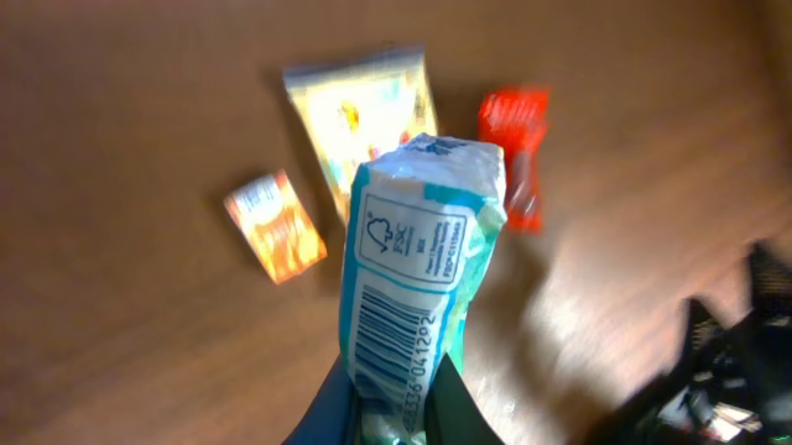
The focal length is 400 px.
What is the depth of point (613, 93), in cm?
51.8
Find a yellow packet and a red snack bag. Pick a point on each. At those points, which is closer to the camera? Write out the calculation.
Yellow packet: at (265, 209), depth ≈ 32.9 cm
Red snack bag: at (512, 124), depth ≈ 39.2 cm
Comparison: 32.9 < 39.2
Closer: yellow packet
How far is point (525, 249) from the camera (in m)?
0.456
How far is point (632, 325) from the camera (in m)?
0.515
